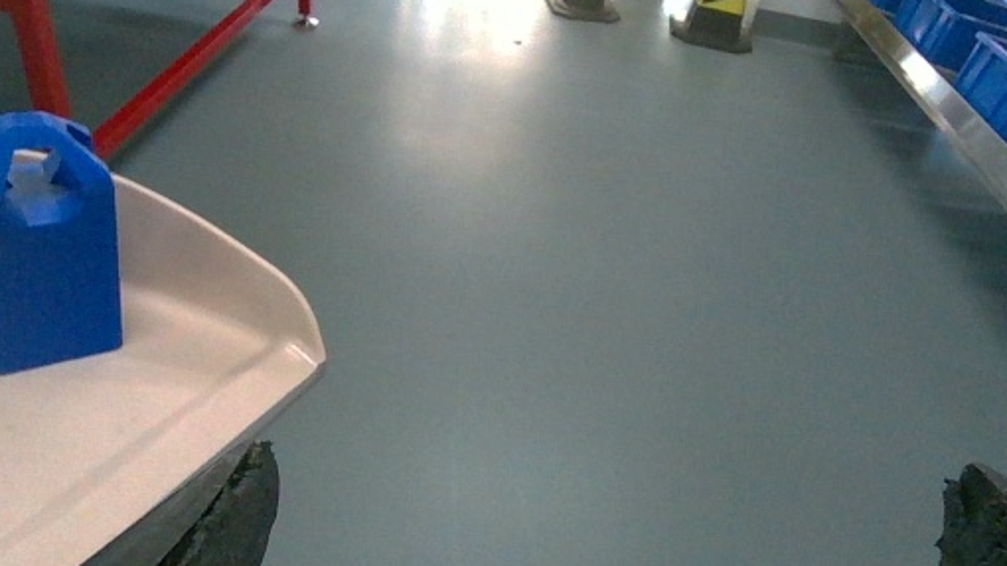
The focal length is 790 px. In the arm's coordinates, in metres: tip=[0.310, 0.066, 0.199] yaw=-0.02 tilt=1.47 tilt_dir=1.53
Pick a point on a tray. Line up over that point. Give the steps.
Tray: at (121, 424)
Spot straight below the gripper: below the image
Offset right in the image ~ -0.134 m
Offset up in the image ~ 0.119 m
Image right, in the arm's axes = (cos(yaw), sin(yaw)) = (cos(-0.02), sin(-0.02)) = (1.000, -0.020)
Image up, in the arm's axes = (-sin(yaw), cos(yaw)) = (0.020, 1.000)
Move = offset right * image right + offset up * image up = -0.134 * (1.000, -0.020) + 0.119 * (0.020, 1.000) = (-0.132, 0.122) m
Target = tip + move = (0.310, 0.066) + (-0.132, 0.122) = (0.178, 0.188) m
Length of the move = sqrt((-0.132)**2 + 0.122**2) = 0.180 m
Already lined up (within 0.02 m)? 0.180 >= 0.02, so no
